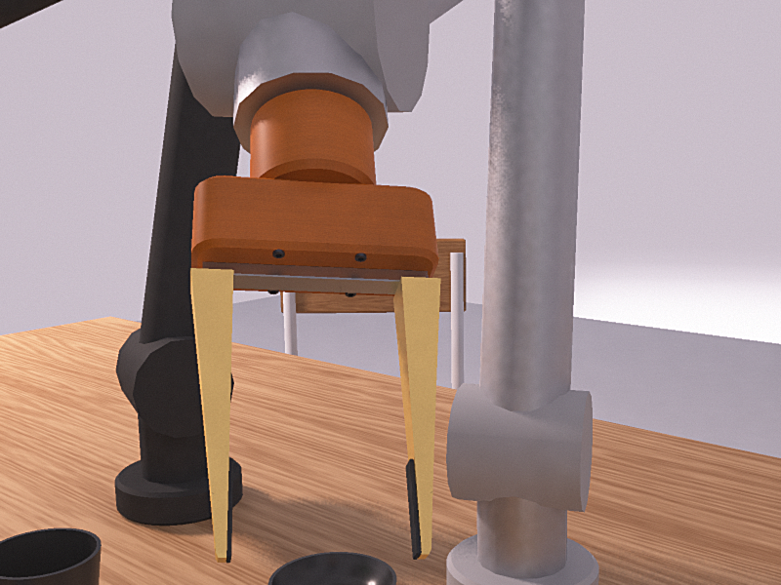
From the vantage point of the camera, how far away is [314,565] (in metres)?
0.794

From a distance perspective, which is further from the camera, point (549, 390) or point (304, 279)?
point (549, 390)

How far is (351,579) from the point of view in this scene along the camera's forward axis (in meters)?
0.788

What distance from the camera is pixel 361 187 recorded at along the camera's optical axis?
399 millimetres

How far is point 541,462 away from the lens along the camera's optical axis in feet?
2.278

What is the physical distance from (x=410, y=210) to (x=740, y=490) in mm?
734

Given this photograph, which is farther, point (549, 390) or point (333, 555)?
point (333, 555)

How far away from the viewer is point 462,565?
29.52 inches

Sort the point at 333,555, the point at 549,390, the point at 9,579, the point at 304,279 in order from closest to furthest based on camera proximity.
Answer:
the point at 304,279 → the point at 9,579 → the point at 549,390 → the point at 333,555

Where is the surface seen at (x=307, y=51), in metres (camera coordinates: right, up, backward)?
(-0.037, 0.108, -0.413)

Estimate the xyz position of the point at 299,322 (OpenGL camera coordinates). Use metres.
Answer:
(-0.543, -0.177, -5.511)

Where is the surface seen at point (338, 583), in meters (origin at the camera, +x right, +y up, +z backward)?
(-0.044, -0.247, -0.787)

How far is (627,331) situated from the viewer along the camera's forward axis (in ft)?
16.686

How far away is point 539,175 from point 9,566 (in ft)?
1.597

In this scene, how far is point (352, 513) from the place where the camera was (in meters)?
0.947

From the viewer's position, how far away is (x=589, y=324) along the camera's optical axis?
17.348ft

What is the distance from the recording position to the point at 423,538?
339mm

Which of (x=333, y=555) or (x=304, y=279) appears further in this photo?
(x=333, y=555)

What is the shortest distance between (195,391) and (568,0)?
1.658ft

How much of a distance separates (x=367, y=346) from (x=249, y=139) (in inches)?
173.45

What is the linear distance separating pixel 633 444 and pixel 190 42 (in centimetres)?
85.6

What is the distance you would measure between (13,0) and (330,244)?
0.609m

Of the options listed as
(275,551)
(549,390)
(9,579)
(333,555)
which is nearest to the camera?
(9,579)
